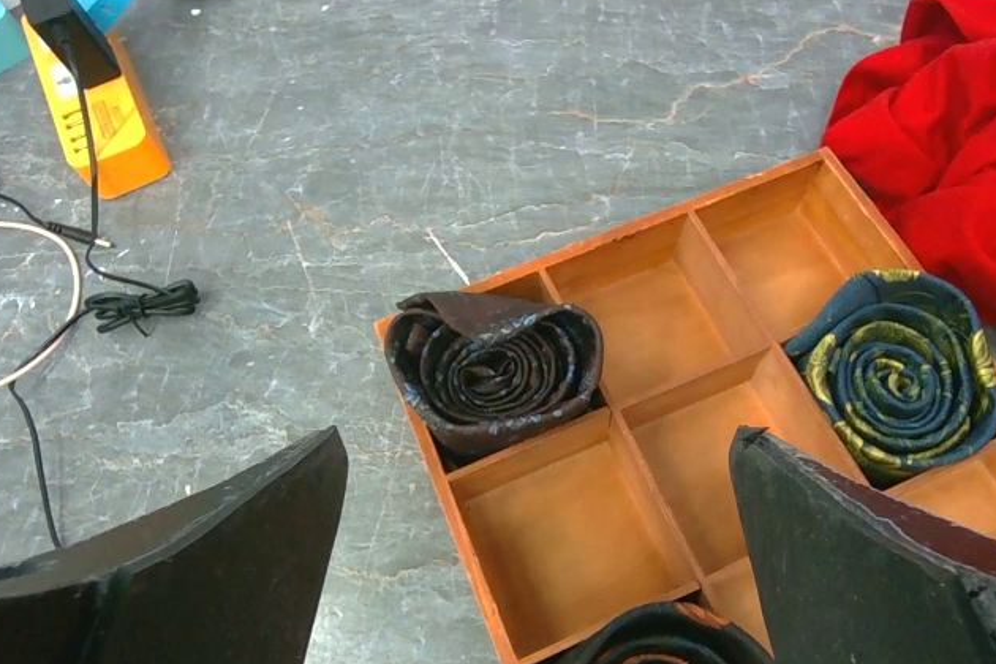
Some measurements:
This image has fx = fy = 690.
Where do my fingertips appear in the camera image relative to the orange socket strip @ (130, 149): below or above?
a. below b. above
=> a
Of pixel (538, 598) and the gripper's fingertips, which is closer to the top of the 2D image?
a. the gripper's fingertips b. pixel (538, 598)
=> a
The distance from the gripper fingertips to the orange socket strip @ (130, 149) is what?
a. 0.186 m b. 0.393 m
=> b
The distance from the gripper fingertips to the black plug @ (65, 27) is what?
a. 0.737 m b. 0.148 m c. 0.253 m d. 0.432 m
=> d
